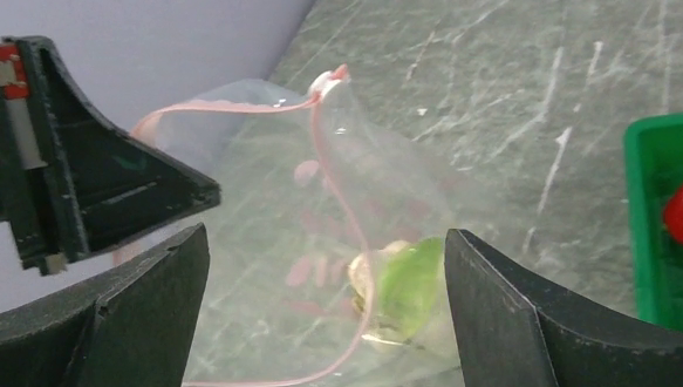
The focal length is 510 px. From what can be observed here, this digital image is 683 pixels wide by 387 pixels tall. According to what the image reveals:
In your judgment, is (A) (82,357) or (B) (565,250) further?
(B) (565,250)

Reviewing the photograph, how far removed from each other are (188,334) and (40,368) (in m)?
0.063

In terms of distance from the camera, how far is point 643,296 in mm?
345

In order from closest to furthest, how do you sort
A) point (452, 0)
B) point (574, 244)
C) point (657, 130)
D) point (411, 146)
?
1. point (657, 130)
2. point (574, 244)
3. point (411, 146)
4. point (452, 0)

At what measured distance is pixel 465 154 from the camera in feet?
1.834

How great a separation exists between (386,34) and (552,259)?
1.398 ft

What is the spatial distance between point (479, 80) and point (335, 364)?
0.360 m

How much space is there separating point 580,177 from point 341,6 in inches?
20.35

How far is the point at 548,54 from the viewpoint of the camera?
0.565 m

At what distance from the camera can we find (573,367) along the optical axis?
0.067 metres

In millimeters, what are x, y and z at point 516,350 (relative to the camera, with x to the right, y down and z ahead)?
(30, 27, 89)

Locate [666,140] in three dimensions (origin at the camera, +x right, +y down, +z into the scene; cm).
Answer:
(26.4, -4.3, 40.6)

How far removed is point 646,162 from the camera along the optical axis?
406mm

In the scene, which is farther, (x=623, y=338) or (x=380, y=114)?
(x=380, y=114)

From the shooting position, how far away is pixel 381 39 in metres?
0.736

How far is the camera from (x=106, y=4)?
25.77 inches

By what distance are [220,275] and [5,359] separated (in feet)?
2.061

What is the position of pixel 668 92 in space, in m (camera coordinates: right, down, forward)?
(0.310, -0.096, 0.471)

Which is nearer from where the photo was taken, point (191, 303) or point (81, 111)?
point (191, 303)

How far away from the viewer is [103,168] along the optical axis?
0.243 m

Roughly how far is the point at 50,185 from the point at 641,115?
48.8cm

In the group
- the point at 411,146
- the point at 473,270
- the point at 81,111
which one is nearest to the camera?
the point at 473,270

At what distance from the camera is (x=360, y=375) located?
1.641 feet
